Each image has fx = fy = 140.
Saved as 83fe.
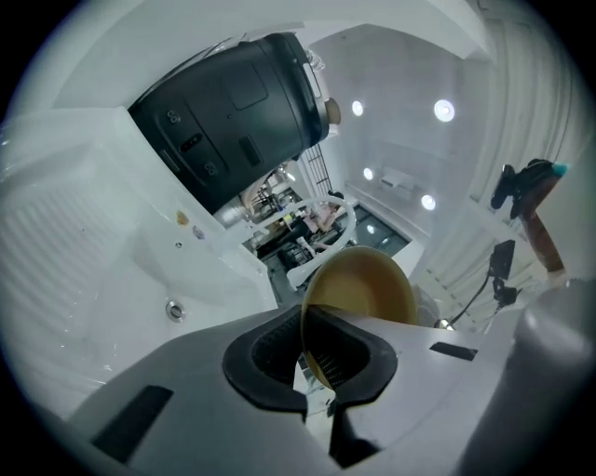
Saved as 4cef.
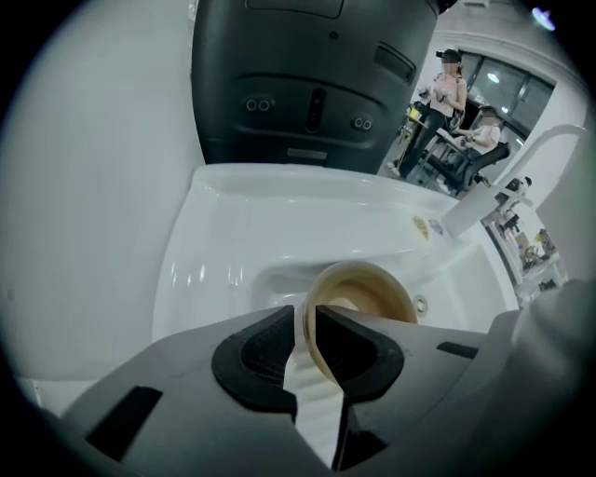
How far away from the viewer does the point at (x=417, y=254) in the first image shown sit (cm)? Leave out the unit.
377.7
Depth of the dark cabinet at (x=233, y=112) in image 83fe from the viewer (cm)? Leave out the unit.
35.5
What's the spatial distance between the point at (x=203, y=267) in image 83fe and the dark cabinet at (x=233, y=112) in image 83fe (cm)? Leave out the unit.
49.8
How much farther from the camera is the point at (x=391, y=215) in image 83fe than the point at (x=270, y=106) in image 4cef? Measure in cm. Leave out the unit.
454.7
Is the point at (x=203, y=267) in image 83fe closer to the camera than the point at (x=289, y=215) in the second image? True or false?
false
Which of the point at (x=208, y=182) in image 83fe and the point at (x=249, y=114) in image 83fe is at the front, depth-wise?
point at (x=249, y=114) in image 83fe
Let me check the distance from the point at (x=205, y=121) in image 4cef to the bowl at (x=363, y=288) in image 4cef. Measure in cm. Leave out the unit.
40.1
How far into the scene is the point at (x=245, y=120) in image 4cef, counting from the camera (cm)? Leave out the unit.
22.8
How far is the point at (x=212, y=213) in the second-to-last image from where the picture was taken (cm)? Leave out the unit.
58.4
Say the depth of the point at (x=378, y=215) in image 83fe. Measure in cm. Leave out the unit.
516.0
